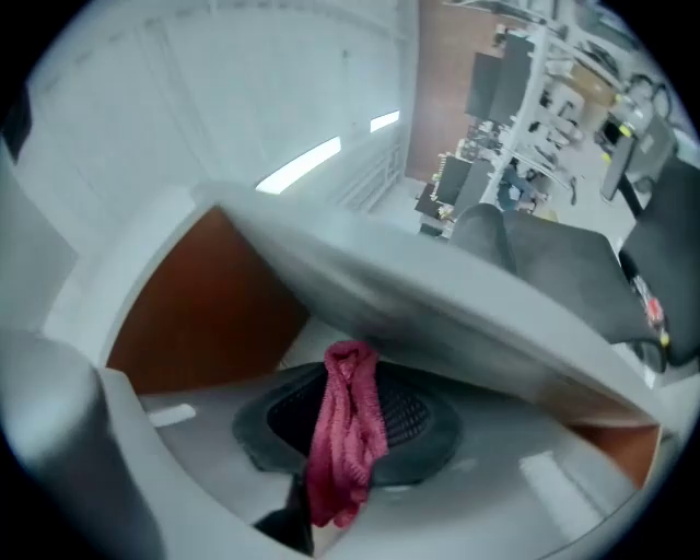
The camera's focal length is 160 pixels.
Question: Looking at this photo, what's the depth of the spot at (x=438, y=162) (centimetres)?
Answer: Around 385cm

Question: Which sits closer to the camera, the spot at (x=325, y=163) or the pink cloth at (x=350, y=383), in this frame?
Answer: The pink cloth at (x=350, y=383)

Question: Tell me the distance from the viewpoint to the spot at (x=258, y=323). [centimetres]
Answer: Around 10cm

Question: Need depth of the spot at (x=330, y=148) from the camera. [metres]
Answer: Around 1.61m

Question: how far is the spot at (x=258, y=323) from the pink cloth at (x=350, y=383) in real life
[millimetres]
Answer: Around 69mm

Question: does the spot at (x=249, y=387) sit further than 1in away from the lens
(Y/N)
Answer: Y

